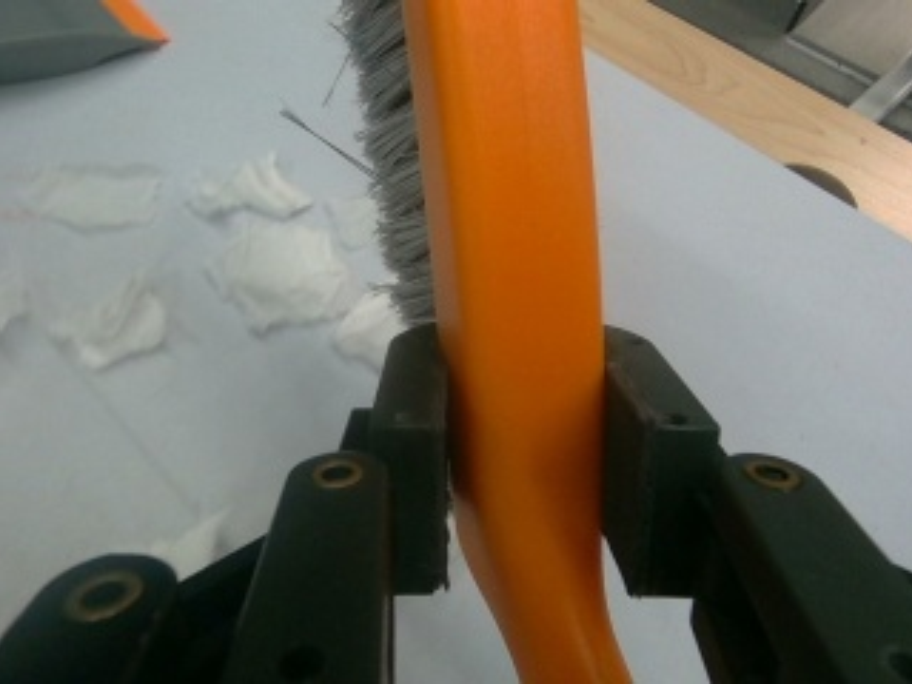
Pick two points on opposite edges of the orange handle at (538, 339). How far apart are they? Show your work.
Real span ≈ 2.3 cm
Edges: (444, 350), (603, 332)
Span in the image = √((603 − 444)² + (350 − 332)²) = 160 px
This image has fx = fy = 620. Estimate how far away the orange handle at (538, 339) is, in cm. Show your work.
Distance = focal length × real span ÷ span in the image = 620 × 2.3 ÷ 160 = 8.9 cm
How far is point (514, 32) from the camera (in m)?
0.08
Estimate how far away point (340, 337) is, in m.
0.24
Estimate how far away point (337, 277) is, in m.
0.25
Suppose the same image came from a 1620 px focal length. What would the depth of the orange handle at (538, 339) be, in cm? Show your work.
Distance = focal length × real span ÷ span in the image = 1620 × 2.3 ÷ 160 = 23.3 cm
